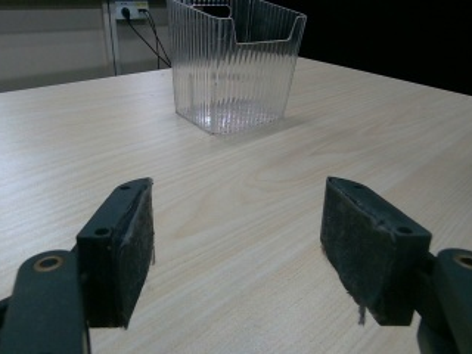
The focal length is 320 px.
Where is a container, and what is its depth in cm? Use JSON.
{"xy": [233, 67], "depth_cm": 28.2}
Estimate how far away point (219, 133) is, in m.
0.314
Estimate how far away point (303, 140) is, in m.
0.315
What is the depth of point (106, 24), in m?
1.497
